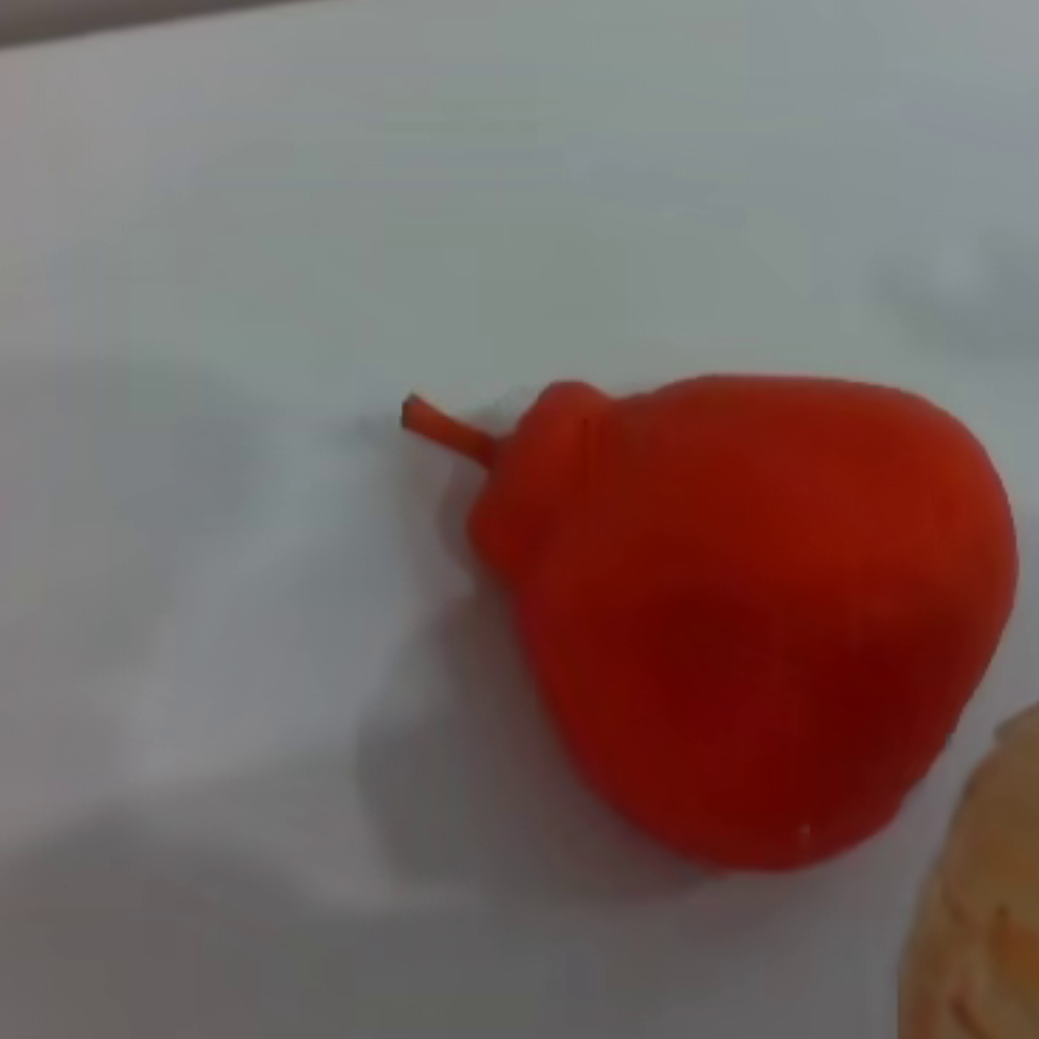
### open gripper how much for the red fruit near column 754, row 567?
Approximately 7.7 cm.

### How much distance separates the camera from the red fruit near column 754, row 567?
25.6 cm or so.

